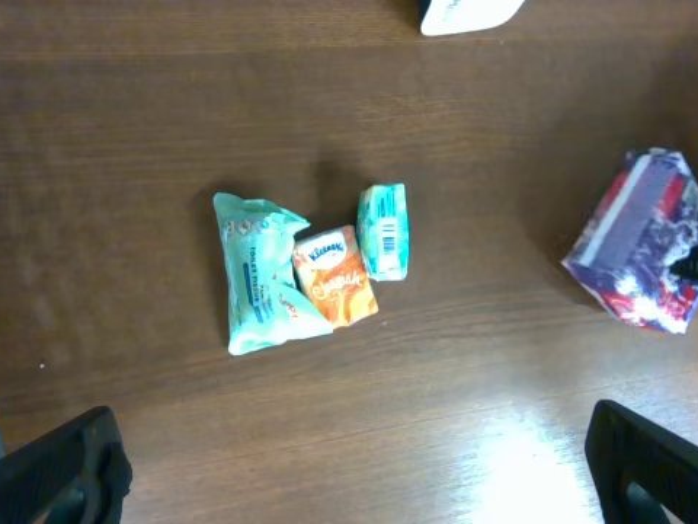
Query: Is the purple packet at (640, 240) set back farther from the camera than the surface at (623, 24)?
Result: Nope.
Query: Is the surface at (540, 319) set back farther from the camera than the surface at (358, 214)?
Result: Yep.
Query: Is the surface at (586, 220) set back farther from the camera than the surface at (122, 290)?
Result: Yep.
Query: Can you tell how far the surface at (444, 175) is from the camera?
Result: 0.424 meters.
Query: Estimate the distance that separates the purple packet at (640, 240) and the surface at (623, 24).
Result: 0.227 meters.
Query: How far does the camera sit from the surface at (245, 409)?
Result: 0.396 meters.
